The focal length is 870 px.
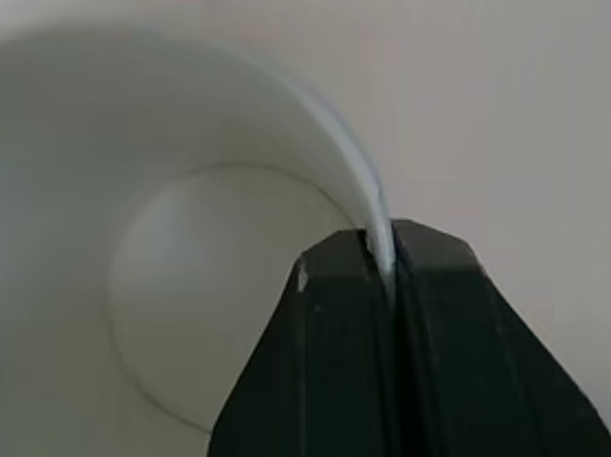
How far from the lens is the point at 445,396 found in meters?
0.068

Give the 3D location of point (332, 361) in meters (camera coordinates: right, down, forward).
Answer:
(0.002, 0.011, 0.071)

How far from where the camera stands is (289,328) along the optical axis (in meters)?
0.074

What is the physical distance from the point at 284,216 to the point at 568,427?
93 mm

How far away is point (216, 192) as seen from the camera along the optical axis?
15.6 centimetres

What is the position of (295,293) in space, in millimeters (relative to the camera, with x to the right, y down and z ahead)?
(-1, 6, 78)

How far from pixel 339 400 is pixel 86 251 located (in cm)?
8.7

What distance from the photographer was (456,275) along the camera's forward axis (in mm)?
80

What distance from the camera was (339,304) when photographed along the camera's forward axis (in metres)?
0.077

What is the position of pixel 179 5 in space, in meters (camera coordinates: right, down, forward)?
(-0.032, -0.057, 0.217)

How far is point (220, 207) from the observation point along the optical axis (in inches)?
6.12

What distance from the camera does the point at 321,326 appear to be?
74 mm

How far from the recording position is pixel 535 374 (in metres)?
0.071

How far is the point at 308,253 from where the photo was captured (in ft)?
0.283
